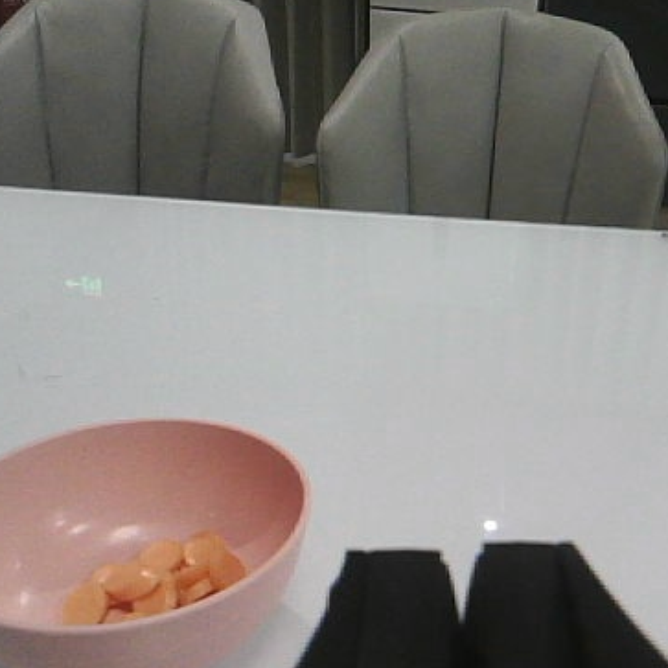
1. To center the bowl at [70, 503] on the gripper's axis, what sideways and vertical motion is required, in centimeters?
left by 15.4 cm, down by 11.0 cm
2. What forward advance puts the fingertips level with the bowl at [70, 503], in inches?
8.9 in
